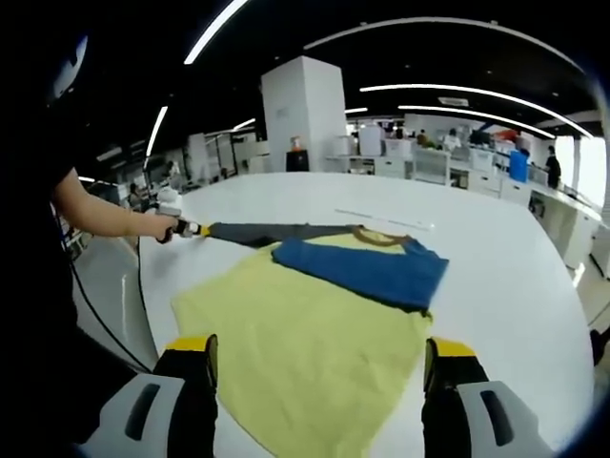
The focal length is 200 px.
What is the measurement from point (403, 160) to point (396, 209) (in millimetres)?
1885

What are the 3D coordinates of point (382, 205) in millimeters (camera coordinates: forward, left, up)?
(628, -215, 130)

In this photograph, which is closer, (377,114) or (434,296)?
(434,296)

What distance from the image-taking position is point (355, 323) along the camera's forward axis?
0.238 meters

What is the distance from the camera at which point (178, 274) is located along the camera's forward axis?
14.74 inches

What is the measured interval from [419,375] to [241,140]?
21.021 ft

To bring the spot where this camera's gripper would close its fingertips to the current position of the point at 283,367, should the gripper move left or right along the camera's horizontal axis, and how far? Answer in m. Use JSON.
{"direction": "left", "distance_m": 0.048}

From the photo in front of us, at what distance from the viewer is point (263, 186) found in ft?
3.719

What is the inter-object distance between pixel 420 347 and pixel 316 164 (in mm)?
3019

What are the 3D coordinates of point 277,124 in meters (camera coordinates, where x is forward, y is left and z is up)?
(2.879, 0.650, 2.009)

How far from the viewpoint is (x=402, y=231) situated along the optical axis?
456mm

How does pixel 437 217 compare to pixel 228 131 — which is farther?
pixel 228 131

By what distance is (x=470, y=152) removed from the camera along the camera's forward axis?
5.213 ft

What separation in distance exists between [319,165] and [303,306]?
9.702 ft

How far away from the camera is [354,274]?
32.0 centimetres

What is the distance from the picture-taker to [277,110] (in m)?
2.745

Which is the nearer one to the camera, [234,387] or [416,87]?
[234,387]

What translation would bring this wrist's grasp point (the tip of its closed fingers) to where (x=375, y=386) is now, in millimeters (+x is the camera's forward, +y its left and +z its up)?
(32, -47, -86)

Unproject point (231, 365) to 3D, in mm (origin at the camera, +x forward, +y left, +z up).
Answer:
(192, 101, -141)

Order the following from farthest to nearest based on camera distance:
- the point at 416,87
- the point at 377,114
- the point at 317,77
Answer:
the point at 377,114 > the point at 416,87 > the point at 317,77

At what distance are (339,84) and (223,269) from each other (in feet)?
12.511

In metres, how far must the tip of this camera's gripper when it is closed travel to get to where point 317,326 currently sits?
0.124

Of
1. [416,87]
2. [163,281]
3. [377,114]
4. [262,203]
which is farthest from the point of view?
[377,114]

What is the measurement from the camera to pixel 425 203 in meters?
0.630

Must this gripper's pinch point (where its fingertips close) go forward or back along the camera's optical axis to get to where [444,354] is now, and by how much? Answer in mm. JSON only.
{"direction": "back", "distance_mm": 54}

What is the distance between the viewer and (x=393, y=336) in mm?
213

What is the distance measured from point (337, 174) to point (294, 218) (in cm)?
78.6
